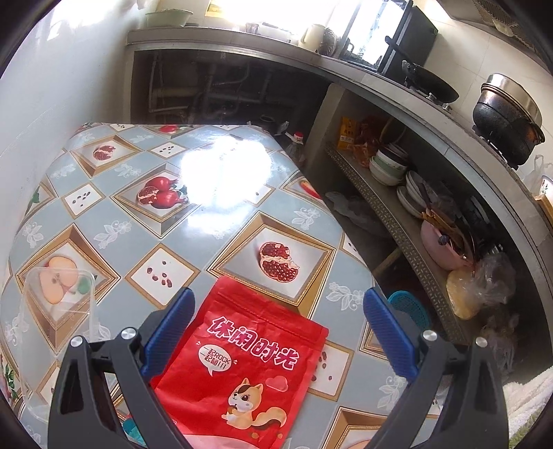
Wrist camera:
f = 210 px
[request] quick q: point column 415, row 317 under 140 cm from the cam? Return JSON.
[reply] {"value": true}
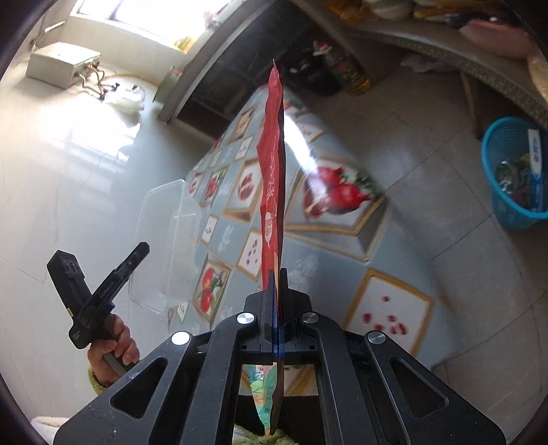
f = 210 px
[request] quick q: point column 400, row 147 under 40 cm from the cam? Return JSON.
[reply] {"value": false}
